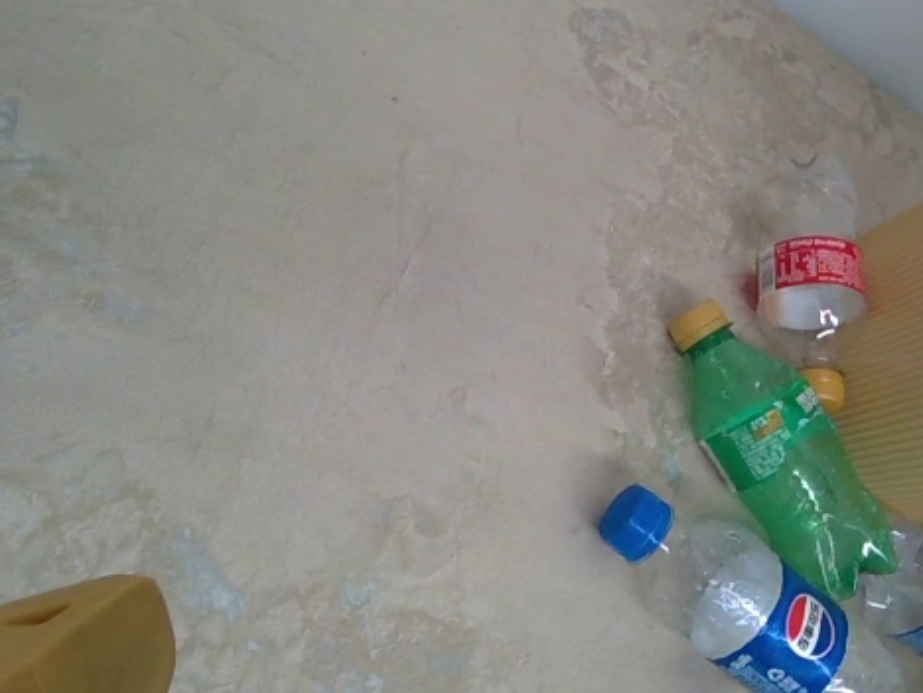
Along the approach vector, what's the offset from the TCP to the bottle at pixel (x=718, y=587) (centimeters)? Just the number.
17.9

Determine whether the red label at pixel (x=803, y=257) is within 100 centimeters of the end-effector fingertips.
Yes.

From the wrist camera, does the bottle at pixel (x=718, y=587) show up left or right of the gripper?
right

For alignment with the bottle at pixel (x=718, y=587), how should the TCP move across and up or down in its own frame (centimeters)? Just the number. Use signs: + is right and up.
(7.6, -17.7)

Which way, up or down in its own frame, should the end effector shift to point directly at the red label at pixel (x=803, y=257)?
down

